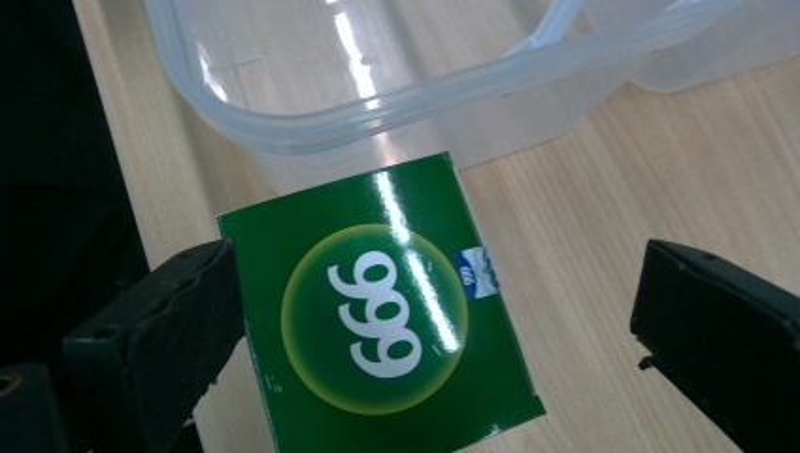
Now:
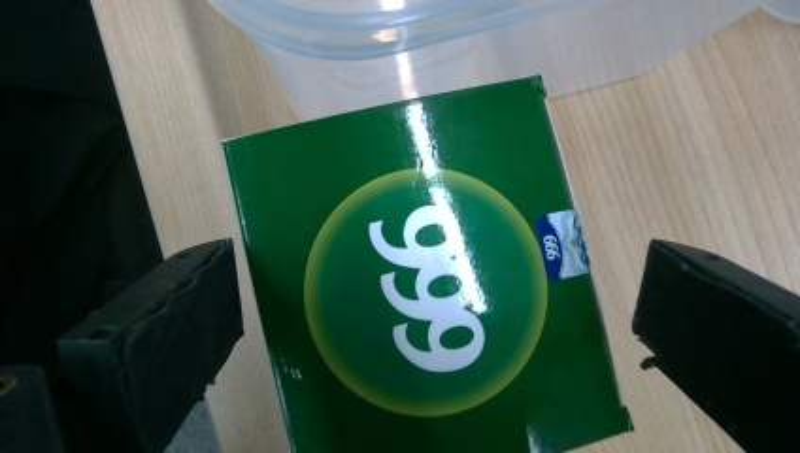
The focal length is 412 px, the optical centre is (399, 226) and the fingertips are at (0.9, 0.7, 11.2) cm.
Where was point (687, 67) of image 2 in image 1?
[591, 128]
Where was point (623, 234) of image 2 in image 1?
[557, 268]
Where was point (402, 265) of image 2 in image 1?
[354, 297]
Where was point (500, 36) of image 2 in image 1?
[438, 120]
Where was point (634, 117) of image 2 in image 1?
[554, 172]
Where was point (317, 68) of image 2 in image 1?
[289, 160]
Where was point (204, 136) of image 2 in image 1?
[199, 214]
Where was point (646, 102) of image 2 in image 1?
[562, 159]
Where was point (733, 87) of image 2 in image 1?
[630, 142]
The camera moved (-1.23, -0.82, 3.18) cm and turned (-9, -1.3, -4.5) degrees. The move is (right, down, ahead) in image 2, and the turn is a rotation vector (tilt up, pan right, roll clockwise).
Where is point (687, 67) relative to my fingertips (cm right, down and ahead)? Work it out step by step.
Match in image 1: (591, 128)
Lens distortion: small
With the camera's turn undone = (591, 128) rotated by (9, 1.3, 4.5) degrees = (623, 72)
Disparity in x = 623 - 687 = -64 px
Pixels from centre = 623 - 399 = 224 px
Depth = (focal length * move right - pixels from centre * move ahead) / disparity = (412 * (-1.23) - 224 * 3.18) / (-64) = (-506.76 - 712.32) / (-64) = -1219.08 / (-64) = 19.0 cm
Right of the camera ~ 13.4 cm
Down from the camera ~ -7.5 cm
Offset = (right, down, depth) - fingertips = (13.4, -7.5, 19.0) - (0.9, 0.7, 11.2) = (12.5, -8.2, 7.8) cm
Would closing now pinch that exact spot? no
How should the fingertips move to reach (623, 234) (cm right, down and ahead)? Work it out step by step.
Match in image 1: (557, 268)
Lens distortion: small
With the camera's turn undone = (557, 268) rotated by (9, 1.3, 4.5) degrees = (566, 216)
Disparity in x = 566 - 623 = -57 px
Pixels from centre = 566 - 399 = 167 px
Depth = (focal length * move right - pixels from centre * move ahead) / disparity = (412 * (-1.23) - 167 * 3.18) / (-57) = (-506.76 - 531.06) / (-57) = -1037.82 / (-57) = 18.2 cm
Right of the camera = (x - centre x) * depth / focal length = (623 - 399) * 18.2 / 412 = 9.9 cm
Down from the camera = (y - centre y) * depth / focal length = (234 - 226) * 18.2 / 412 = 0.4 cm
Offset = (right, down, depth) - fingertips = (9.9, 0.4, 18.2) - (0.9, 0.7, 11.2) = (9.0, -0.3, 7.0) cm
Would closing now pinch that exact spot? no
